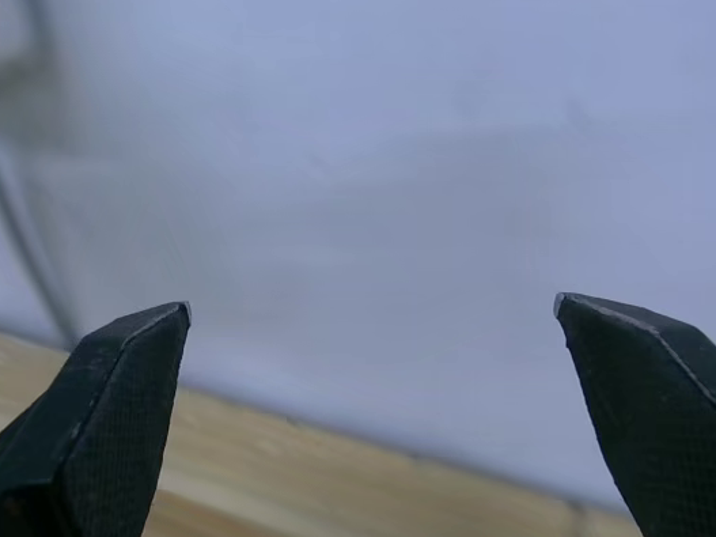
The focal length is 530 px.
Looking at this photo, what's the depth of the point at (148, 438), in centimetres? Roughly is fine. 8 cm
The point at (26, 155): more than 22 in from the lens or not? no
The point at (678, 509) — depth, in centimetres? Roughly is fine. 7 cm
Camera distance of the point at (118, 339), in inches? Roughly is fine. 3 in
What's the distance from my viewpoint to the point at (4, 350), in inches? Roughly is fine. 11 in
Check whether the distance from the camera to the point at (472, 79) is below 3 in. no
